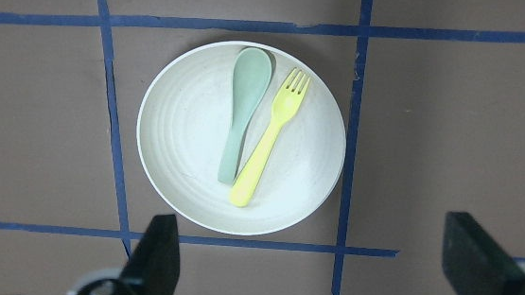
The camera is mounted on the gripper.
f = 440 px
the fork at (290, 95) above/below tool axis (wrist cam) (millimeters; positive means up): 6
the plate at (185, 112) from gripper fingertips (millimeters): 293
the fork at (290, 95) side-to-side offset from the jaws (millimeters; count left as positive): 6
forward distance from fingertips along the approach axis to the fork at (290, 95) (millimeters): 257
